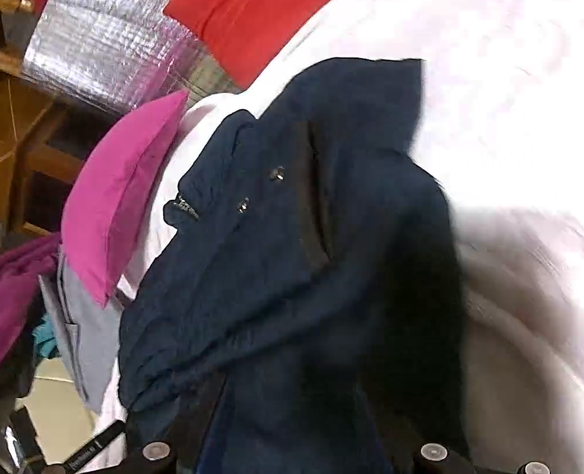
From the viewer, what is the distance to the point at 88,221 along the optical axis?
0.568 meters

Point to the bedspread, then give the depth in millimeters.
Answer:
(573, 171), 122 millimeters

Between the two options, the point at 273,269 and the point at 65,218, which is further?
the point at 65,218

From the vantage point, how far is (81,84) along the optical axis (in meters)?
0.877

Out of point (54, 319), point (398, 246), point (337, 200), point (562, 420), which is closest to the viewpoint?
point (562, 420)

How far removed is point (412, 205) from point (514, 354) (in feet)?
0.287

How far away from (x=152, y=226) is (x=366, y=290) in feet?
1.830

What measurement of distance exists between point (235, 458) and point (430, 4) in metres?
0.395

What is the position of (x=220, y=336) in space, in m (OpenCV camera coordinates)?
(-0.053, 0.073, 0.253)

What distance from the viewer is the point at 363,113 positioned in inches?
8.85

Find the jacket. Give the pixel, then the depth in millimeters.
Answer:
[294, 287], 206 millimeters

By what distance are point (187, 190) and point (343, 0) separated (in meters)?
0.349

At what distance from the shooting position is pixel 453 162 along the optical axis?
17.9 centimetres

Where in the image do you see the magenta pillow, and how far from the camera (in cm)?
[120,194], 55.6 cm

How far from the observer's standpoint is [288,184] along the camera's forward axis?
225 mm

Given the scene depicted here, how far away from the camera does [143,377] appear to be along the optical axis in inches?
13.42

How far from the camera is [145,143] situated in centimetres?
55.2

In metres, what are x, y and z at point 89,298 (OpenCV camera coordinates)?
(-0.473, 0.129, 0.734)

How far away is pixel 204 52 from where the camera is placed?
874mm

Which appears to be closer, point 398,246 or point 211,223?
point 398,246
